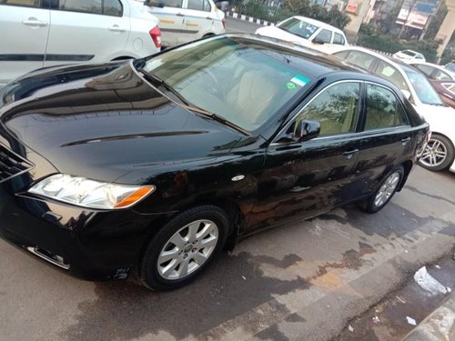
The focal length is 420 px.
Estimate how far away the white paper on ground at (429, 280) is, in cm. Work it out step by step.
Endpoints: (419, 269), (445, 293)
Real size ~ 35.3 cm
Size in the image = sqrt((445 - 419)**2 + (293 - 269)**2) = 35 px
Distance = focal length * real size / size in the image = 420 * 35.3 / 35 = 423.6 cm
